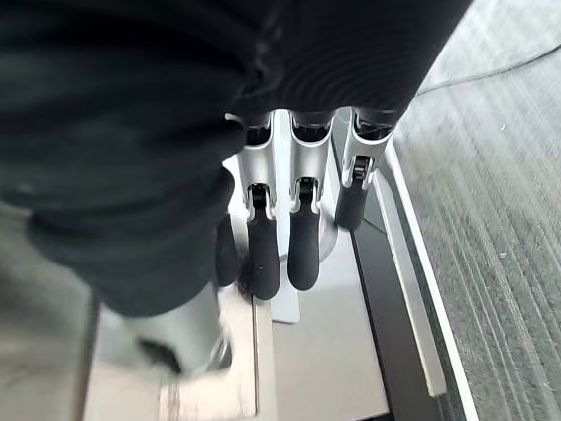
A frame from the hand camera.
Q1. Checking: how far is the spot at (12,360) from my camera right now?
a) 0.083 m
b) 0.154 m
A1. a) 0.083 m

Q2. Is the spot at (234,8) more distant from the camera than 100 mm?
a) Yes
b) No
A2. b) No

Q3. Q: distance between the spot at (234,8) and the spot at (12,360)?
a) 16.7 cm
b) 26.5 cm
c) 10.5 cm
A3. c) 10.5 cm

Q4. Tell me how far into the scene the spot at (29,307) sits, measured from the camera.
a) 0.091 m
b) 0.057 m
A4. a) 0.091 m

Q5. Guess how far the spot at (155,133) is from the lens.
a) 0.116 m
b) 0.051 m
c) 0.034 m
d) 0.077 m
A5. b) 0.051 m

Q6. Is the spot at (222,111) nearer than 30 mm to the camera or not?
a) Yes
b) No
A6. b) No

